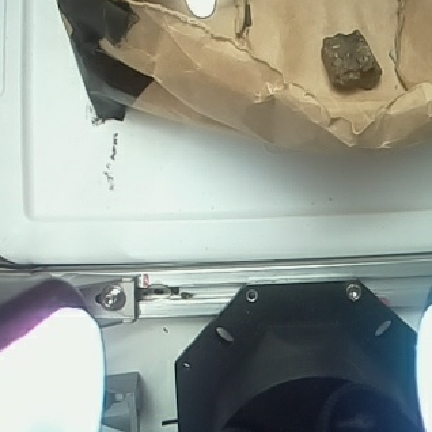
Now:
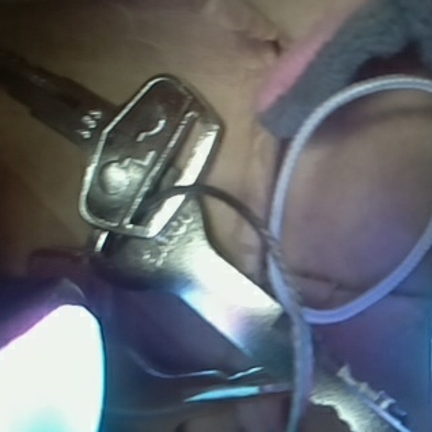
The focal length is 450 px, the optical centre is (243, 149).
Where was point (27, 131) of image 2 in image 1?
out of view
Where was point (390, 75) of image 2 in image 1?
out of view
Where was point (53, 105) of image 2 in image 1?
out of view
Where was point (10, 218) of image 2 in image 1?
out of view
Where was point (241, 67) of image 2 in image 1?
out of view
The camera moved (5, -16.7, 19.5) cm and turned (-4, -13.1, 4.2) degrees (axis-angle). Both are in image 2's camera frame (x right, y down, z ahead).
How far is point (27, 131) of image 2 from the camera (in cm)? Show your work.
Match in image 1: out of view, so can't triangulate
Estimated depth ≈ 8.8 cm
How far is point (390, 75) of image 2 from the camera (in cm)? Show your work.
Match in image 1: out of view, so can't triangulate
Estimated depth ≈ 6.0 cm
